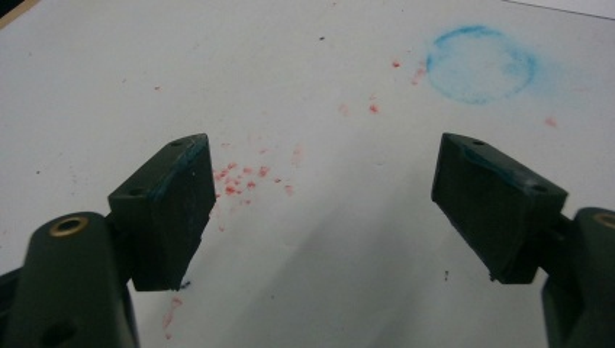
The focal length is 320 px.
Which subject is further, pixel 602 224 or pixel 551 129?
pixel 551 129

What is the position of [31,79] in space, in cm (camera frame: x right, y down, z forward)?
(-21.2, -7.3, 24.0)

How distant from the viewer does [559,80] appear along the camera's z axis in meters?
0.132

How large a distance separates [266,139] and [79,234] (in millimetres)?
98

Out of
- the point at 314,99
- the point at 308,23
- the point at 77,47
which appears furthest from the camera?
the point at 77,47

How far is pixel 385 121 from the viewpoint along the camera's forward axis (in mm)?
144

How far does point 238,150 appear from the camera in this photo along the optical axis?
0.156 m

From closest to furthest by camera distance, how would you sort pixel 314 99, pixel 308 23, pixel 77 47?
pixel 314 99 < pixel 308 23 < pixel 77 47

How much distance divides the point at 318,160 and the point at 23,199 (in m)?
0.172

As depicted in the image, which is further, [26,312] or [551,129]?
[551,129]

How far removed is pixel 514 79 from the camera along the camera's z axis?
0.138m

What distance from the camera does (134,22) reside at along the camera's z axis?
24.3cm

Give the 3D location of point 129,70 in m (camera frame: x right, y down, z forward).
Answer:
(-0.120, -0.070, 0.213)

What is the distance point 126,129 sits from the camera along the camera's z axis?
18.4cm

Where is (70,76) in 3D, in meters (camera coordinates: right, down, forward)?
(-0.173, -0.071, 0.228)

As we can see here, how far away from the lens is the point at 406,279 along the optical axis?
111 millimetres

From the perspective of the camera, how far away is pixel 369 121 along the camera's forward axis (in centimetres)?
14.6

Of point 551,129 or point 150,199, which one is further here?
point 551,129

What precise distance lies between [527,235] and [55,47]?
0.337 m

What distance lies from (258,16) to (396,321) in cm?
19.3

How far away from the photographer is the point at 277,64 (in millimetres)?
179

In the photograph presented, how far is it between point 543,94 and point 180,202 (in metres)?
0.147

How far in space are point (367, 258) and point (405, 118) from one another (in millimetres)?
66
